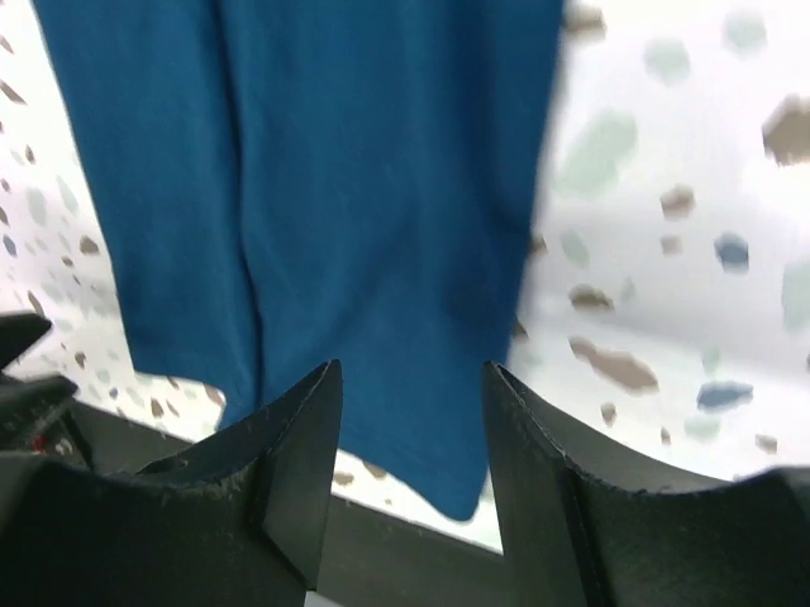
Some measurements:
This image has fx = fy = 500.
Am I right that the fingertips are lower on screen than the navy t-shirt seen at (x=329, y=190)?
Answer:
yes
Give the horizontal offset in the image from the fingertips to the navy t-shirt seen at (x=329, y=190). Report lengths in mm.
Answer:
left by 30 mm
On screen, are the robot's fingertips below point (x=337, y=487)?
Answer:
no
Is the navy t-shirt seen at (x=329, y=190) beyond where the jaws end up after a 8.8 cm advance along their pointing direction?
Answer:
no
